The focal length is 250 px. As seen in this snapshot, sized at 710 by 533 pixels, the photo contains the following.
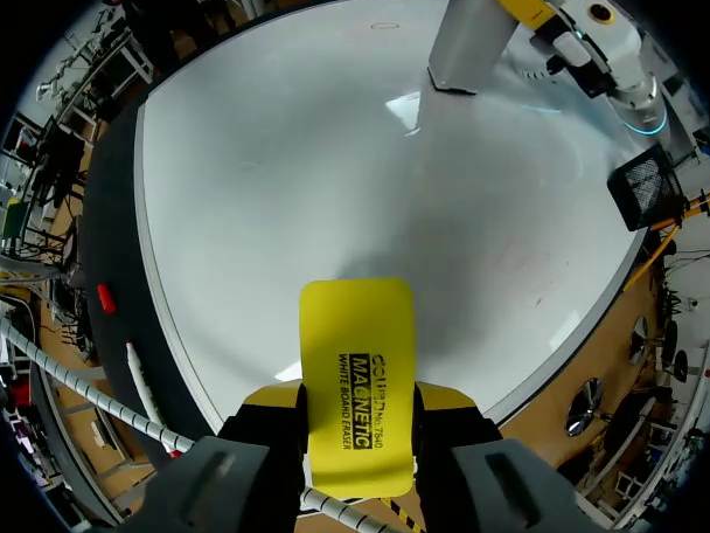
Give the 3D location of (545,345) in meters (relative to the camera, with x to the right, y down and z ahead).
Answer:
(0.153, 0.061, 0.146)

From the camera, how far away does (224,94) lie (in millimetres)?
199

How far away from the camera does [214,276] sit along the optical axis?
0.541 feet

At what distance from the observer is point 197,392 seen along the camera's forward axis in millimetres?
151

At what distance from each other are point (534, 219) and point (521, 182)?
33 mm

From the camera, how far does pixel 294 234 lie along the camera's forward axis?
16.7 centimetres

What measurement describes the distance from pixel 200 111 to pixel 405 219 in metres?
0.258

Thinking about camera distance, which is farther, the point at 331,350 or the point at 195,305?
the point at 195,305

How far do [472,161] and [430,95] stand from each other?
0.082 m

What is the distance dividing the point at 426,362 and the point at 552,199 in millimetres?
183

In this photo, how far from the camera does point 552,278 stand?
153 mm

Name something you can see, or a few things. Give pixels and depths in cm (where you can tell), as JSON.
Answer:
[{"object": "probe", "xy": [466, 45]}, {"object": "eraser", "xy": [356, 378], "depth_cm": 8.9}]

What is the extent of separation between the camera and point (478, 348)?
0.149 metres

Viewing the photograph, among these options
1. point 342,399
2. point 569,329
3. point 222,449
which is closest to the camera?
point 222,449

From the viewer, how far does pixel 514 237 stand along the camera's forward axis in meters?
0.160

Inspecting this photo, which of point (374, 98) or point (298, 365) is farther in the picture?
point (374, 98)

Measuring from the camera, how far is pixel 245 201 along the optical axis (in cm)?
17.3

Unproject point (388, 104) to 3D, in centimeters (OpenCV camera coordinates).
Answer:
(2.8, -14.3, 18.2)
